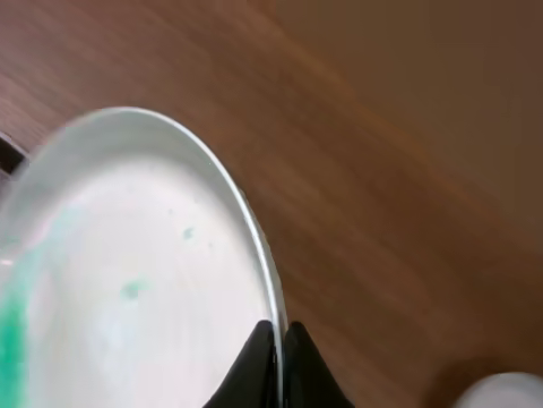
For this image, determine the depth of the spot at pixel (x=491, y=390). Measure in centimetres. 27.0 centimetres
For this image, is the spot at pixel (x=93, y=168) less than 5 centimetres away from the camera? no
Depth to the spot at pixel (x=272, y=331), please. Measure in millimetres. 85 millimetres
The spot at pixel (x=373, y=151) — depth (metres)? 0.360 metres
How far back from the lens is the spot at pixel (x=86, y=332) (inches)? 5.2 inches
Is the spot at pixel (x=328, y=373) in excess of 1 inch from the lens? yes
